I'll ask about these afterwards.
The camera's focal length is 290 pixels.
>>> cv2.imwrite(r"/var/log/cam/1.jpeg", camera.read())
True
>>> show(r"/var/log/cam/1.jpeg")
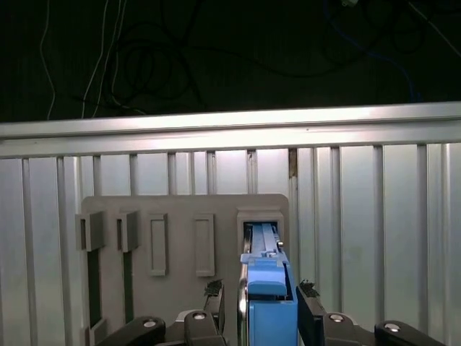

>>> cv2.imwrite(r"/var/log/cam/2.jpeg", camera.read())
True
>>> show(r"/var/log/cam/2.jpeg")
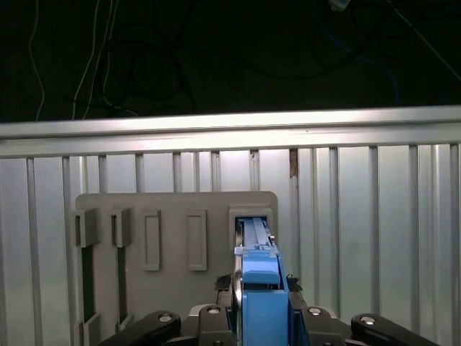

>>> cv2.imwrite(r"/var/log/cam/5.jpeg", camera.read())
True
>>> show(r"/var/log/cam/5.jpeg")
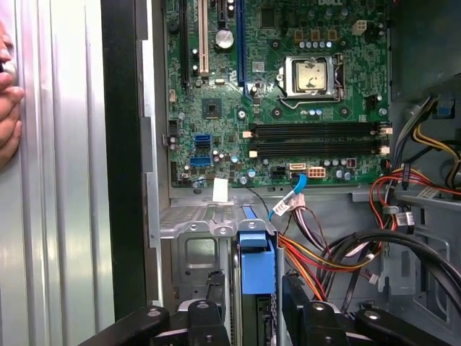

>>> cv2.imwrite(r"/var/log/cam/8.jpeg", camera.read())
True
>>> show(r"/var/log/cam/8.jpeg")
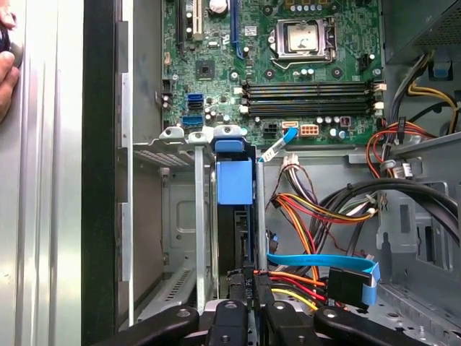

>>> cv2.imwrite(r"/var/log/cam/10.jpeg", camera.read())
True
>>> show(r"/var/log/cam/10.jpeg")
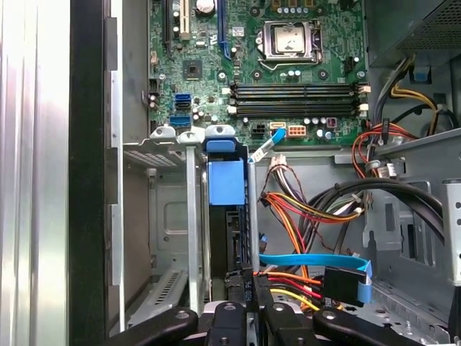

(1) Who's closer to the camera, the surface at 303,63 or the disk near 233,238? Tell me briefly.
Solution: The disk near 233,238, by the look of it.
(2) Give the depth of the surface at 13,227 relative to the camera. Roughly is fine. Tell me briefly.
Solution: 32 cm or so.
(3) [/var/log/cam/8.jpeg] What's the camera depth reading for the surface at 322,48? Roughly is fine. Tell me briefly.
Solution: About 32 cm from the camera.
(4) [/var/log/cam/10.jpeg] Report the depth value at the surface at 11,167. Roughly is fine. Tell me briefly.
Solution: 33 cm from the camera.
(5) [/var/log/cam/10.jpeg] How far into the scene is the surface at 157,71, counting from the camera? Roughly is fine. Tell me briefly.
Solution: Around 32 cm.
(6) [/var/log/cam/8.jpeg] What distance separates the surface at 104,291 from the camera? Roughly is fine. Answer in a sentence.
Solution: Its depth is about 16 cm.
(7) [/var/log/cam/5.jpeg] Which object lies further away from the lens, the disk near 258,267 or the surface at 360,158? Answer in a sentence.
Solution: It's the surface at 360,158.
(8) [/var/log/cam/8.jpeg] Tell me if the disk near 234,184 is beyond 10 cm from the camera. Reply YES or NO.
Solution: YES
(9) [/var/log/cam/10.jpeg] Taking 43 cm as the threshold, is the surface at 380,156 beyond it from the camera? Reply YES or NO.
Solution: NO
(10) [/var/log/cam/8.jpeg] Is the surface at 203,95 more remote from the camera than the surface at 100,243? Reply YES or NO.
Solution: YES
